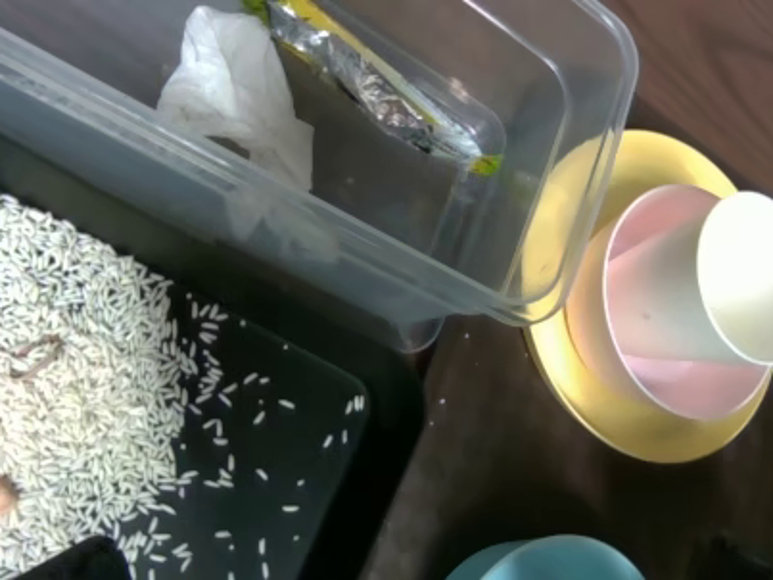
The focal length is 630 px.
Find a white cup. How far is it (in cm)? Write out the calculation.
Pixel: (718, 281)
Edges: (713, 208), (713, 360)
Span in pixels = 360 - 208 = 152 px
Real span ~ 6.6 cm
Depth = focal length * real span / span in pixels = 630 * 6.6 / 152 = 27.4 cm
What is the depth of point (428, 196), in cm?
30.4
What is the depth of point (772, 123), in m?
0.429
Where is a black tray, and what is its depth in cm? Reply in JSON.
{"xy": [327, 365], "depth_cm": 28.5}
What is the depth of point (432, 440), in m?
0.300
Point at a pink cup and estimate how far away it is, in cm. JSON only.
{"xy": [701, 390], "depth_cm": 31.1}
